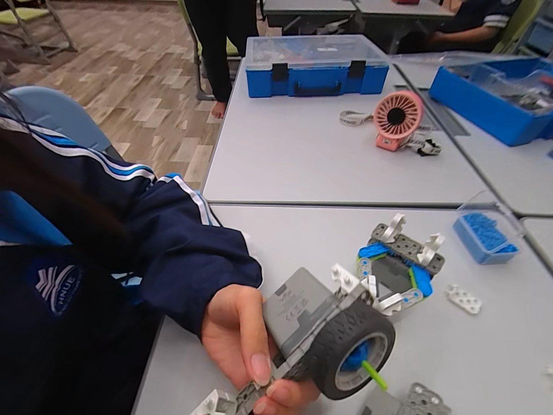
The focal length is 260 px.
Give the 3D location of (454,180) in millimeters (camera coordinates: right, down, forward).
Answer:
(364, -54, 540)

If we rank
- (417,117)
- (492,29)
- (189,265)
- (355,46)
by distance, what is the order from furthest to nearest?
(492,29), (355,46), (417,117), (189,265)

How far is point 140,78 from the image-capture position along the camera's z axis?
226.6 cm

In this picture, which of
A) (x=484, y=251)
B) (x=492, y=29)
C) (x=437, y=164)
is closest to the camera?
(x=484, y=251)

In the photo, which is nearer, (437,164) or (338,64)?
(437,164)

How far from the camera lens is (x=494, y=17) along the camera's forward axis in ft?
4.501

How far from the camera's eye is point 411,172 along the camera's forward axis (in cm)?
55.6

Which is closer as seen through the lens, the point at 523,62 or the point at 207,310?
the point at 207,310

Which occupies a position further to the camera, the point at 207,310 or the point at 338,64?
the point at 338,64

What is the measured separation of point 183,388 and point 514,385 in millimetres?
336

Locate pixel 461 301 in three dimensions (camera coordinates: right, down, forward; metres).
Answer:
(0.222, 0.113, 0.316)

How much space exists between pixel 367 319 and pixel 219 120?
1.794 metres

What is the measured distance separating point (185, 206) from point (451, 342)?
36.0 cm

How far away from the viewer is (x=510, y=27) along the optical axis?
56.19 inches

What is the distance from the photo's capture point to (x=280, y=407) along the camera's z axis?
0.169m

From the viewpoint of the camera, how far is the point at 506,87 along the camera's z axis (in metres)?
0.661

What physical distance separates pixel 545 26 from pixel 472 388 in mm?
2622

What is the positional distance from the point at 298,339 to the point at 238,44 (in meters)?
1.735

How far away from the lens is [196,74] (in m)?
2.139

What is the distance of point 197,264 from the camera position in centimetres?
27.4

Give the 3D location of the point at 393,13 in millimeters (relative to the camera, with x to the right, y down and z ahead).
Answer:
(606, -1003, 1359)

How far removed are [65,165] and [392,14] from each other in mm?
1669

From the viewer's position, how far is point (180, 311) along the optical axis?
25.1 centimetres
